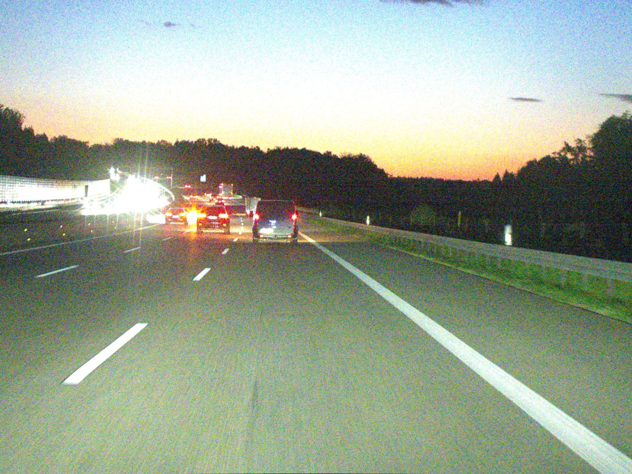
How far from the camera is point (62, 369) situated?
13.0 m

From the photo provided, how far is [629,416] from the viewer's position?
10.5 meters

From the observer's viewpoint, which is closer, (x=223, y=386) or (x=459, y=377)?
(x=223, y=386)

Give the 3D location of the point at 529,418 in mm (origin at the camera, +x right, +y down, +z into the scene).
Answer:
(1610, 1367, 10252)

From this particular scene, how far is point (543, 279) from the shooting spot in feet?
102

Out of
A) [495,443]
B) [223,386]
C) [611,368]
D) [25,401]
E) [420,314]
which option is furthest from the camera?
[420,314]

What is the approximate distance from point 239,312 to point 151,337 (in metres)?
4.18

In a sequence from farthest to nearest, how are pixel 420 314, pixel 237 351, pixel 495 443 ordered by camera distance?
pixel 420 314, pixel 237 351, pixel 495 443

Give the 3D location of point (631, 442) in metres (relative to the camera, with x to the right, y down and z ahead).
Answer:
(2.16, 1.40, 9.33)

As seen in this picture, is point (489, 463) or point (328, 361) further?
point (328, 361)

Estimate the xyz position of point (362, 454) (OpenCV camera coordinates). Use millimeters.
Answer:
(299, 1383, 8663)

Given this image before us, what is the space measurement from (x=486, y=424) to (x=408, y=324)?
340 inches

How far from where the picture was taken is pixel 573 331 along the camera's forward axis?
1804 centimetres

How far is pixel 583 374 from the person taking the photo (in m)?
13.2

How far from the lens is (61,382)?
1194 centimetres

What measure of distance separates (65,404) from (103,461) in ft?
8.23

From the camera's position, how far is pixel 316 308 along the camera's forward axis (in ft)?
70.9

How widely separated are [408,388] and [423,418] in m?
1.79

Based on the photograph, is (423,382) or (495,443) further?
(423,382)

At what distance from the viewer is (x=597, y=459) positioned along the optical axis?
861cm

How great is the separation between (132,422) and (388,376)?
140 inches

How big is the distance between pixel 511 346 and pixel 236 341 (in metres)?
3.24

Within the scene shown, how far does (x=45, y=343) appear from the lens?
15.3 metres
